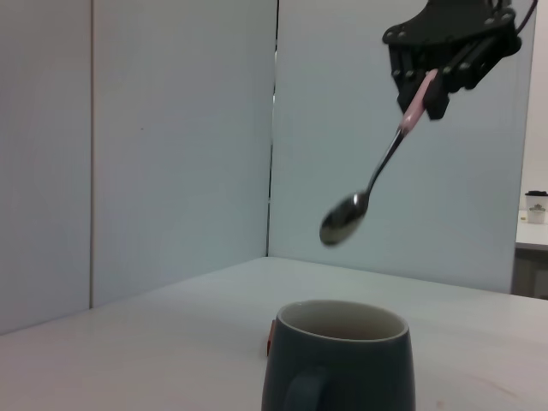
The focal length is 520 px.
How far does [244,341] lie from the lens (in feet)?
1.69

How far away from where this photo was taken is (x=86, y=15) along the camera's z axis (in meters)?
0.54

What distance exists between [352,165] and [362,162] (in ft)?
0.06

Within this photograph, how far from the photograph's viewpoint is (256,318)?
58.5 centimetres

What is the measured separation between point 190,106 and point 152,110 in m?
0.07

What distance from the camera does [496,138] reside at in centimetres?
74.1

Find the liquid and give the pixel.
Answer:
(344, 219)

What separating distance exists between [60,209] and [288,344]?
355 mm

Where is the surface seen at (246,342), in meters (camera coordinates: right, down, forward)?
(-0.021, 0.132, 0.508)

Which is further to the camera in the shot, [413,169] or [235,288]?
[413,169]

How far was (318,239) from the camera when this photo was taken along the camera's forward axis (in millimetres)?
883

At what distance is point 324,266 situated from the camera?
34.12 inches

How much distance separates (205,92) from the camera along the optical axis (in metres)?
0.72

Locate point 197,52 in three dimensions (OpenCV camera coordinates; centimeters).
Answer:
(-9.5, -20.8, 70.1)

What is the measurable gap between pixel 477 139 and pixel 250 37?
37.0 cm

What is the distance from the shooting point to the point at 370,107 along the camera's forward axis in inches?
32.15

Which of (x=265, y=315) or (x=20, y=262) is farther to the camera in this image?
(x=265, y=315)

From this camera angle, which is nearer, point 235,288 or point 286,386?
point 286,386
